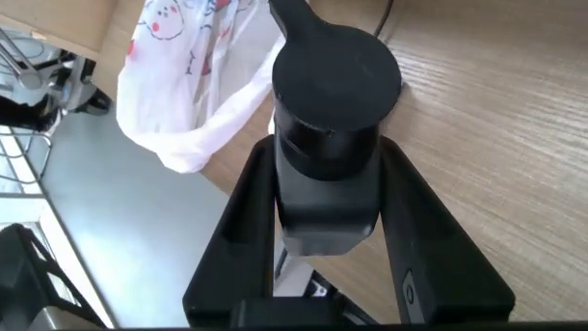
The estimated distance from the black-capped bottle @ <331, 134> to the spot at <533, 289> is 251 millimetres.
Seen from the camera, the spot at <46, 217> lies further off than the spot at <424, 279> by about 2346 millimetres.
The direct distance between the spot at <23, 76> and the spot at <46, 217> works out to 1172 millimetres.
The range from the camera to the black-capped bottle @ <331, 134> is 74 millimetres.
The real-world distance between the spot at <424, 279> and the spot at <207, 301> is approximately 49 millimetres.
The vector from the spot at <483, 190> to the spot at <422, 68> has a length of 124 millimetres.
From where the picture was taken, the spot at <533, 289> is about 232 millimetres away.
